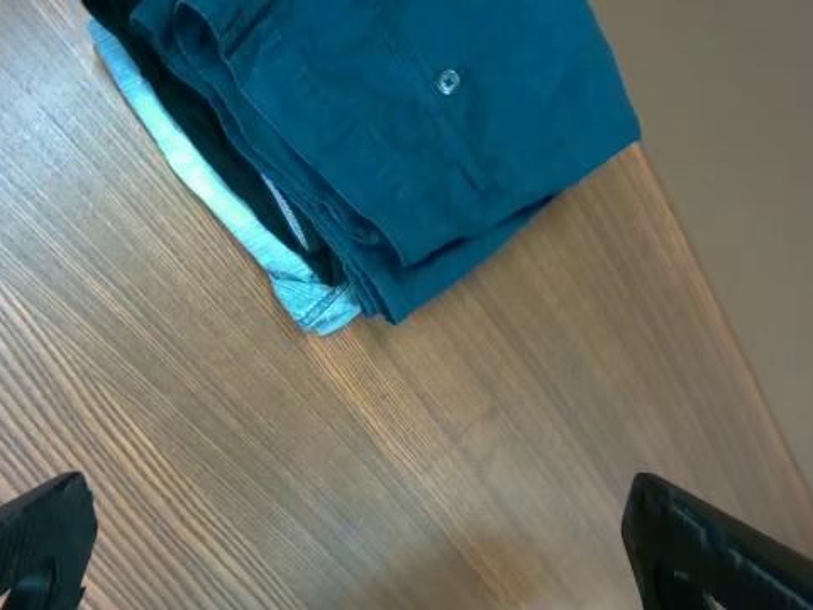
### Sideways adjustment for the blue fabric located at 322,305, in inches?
left: 1in

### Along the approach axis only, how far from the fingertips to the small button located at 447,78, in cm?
32cm

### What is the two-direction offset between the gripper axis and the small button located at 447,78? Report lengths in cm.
right: 6cm, up: 5cm

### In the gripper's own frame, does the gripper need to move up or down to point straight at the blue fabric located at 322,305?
down

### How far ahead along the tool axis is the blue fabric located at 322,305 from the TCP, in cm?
27cm

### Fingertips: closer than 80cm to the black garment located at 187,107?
yes

